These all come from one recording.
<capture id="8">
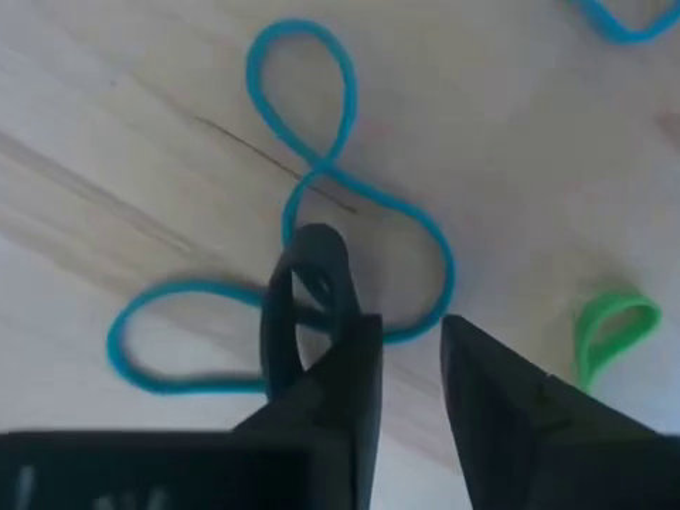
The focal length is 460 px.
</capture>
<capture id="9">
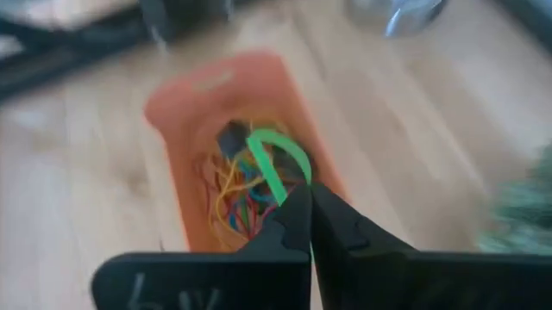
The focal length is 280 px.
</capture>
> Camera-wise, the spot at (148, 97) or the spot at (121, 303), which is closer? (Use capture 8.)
The spot at (148, 97)
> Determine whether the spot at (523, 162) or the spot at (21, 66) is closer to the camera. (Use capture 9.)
The spot at (523, 162)
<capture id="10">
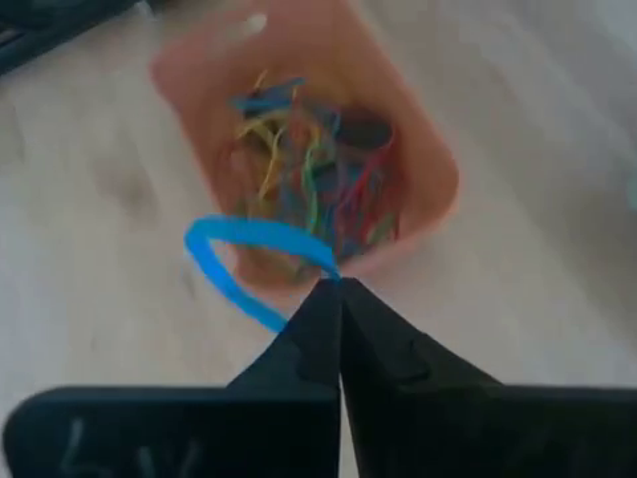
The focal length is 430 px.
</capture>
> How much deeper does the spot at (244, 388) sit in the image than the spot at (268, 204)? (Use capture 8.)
22 mm
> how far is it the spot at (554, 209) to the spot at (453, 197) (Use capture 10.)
120 mm
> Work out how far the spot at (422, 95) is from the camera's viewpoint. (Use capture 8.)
88 mm
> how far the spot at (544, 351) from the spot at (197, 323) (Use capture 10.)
234 mm
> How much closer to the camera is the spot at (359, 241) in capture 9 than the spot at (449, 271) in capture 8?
40 mm
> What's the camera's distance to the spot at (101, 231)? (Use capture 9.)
305 mm
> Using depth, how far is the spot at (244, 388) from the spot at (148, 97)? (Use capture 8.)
74 mm
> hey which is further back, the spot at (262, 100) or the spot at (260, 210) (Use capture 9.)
The spot at (262, 100)
